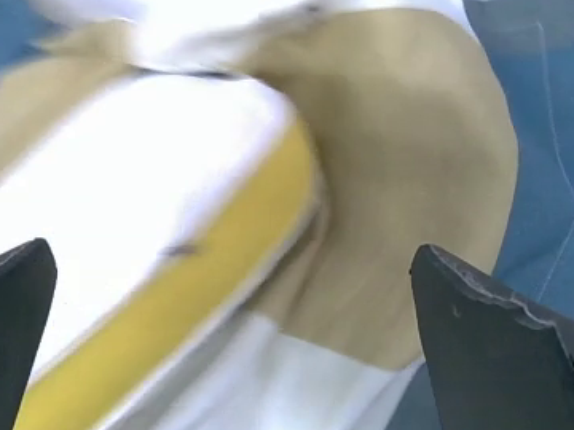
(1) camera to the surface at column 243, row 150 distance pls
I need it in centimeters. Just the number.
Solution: 25
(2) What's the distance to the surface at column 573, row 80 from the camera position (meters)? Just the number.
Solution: 0.32
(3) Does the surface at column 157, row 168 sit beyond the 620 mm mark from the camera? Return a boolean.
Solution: false
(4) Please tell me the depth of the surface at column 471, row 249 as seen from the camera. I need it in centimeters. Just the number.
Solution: 31
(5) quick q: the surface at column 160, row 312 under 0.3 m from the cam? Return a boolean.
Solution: true
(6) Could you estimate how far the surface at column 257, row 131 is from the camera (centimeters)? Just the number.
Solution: 25
